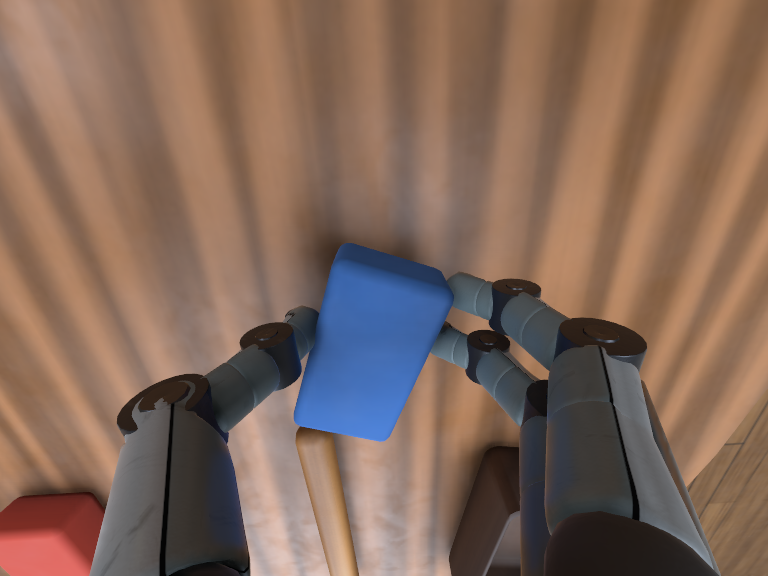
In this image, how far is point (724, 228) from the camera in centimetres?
14.7

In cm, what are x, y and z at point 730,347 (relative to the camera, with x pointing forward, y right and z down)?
(17.6, 21.5, 3.7)

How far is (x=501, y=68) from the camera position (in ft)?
0.392

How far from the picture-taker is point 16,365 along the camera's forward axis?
6.83 inches

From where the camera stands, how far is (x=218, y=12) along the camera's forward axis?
11.1 cm

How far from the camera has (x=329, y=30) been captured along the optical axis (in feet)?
0.374

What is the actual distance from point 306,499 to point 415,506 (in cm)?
8.9

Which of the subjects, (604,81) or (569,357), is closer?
(569,357)

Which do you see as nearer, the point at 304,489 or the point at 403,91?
the point at 403,91

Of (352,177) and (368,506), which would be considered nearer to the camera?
(352,177)

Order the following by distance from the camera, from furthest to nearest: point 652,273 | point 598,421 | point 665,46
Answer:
point 652,273
point 665,46
point 598,421

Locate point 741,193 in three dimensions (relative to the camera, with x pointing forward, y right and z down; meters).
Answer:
(0.141, 0.177, -0.047)

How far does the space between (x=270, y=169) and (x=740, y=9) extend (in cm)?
20.4

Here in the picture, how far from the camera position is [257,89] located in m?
0.121

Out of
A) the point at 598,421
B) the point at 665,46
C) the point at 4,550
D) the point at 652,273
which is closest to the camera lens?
the point at 598,421

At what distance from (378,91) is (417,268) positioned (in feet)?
0.256

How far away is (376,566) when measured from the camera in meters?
0.267

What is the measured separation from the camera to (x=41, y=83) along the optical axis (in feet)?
0.391

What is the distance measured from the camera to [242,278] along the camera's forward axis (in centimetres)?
15.4

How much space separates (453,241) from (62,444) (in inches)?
11.79

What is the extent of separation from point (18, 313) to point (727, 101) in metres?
0.373

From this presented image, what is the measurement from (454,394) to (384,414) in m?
0.072

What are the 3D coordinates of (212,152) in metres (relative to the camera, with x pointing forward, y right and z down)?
(0.130, -0.079, -0.062)
